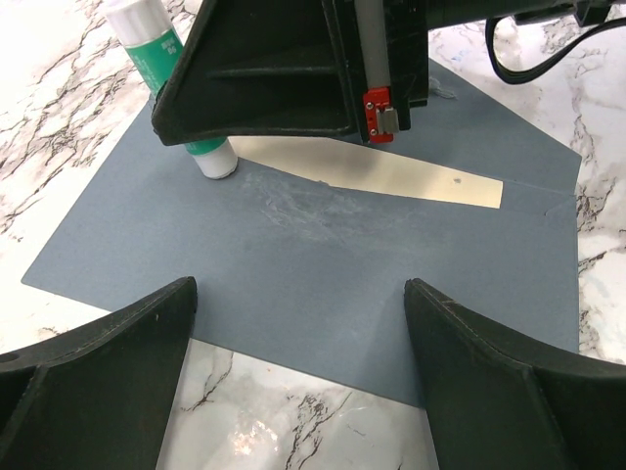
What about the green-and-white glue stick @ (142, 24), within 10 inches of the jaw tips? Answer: yes
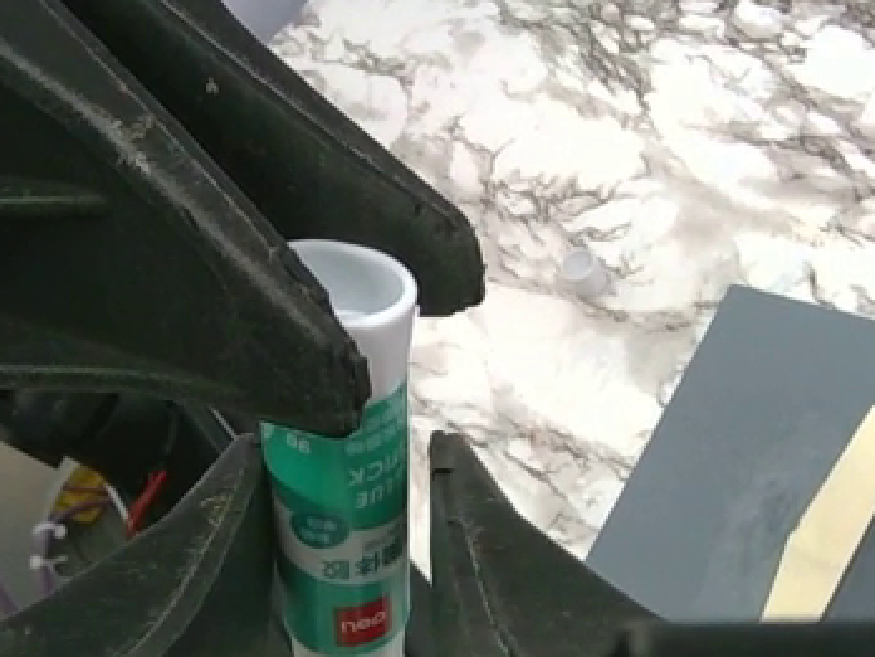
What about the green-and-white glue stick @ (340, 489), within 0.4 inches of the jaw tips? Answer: no
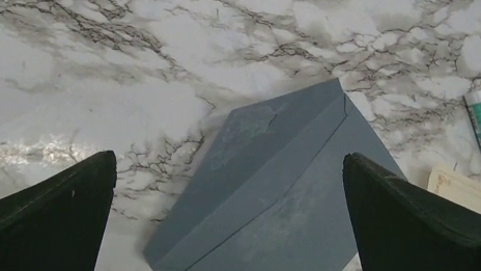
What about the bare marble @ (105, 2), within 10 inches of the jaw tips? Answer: yes
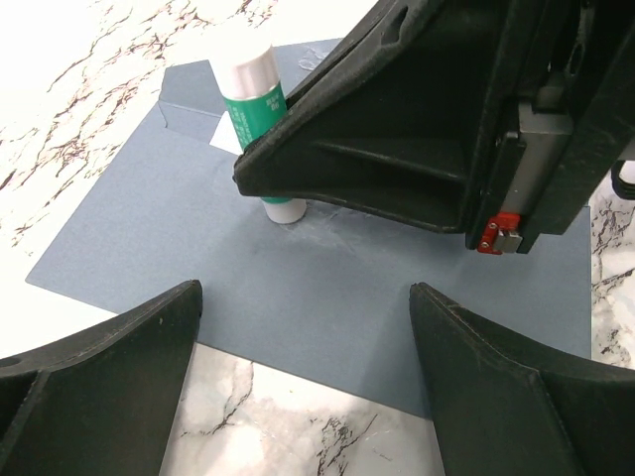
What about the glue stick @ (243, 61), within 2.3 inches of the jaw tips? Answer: no
